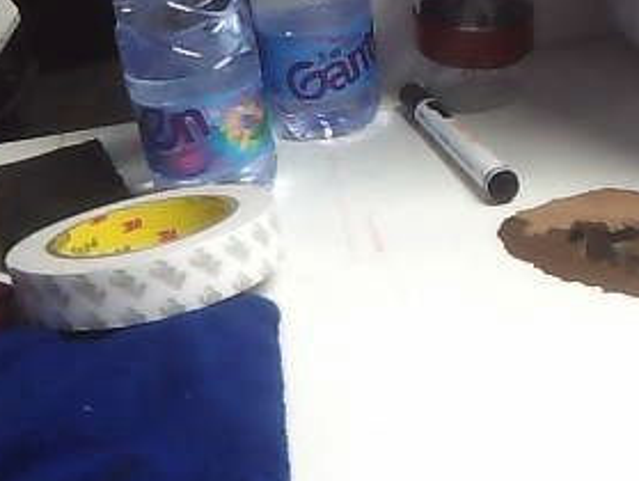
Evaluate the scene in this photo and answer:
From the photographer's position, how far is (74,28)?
3.081 metres

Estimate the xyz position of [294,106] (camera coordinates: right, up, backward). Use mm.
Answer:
(-14, 75, -589)

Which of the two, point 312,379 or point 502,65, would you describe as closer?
point 312,379

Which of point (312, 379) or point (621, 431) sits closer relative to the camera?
point (621, 431)

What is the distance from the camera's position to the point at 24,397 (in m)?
0.393

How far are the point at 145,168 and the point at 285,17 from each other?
0.119 meters

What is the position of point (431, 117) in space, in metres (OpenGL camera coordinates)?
(0.063, 0.068, -0.585)

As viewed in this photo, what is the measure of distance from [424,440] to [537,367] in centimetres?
5.5

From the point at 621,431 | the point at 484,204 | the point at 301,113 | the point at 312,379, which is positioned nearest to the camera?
the point at 621,431

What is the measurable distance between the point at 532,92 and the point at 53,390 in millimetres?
348

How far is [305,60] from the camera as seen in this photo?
1.876 feet

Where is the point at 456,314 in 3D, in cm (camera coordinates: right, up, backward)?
(5.6, -3.0, -42.2)

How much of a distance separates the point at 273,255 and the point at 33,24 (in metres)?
2.786

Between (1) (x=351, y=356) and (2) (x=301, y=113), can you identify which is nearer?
(1) (x=351, y=356)

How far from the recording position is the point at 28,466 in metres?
0.357

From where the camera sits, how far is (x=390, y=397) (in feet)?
1.254

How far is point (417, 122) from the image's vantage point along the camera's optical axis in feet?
1.953

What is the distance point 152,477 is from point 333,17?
30.6cm

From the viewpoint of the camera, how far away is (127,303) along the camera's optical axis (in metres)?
0.420

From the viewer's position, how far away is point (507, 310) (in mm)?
419

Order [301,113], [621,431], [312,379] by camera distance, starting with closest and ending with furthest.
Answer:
[621,431], [312,379], [301,113]

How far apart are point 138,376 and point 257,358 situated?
0.150ft

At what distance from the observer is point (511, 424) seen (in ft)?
1.171
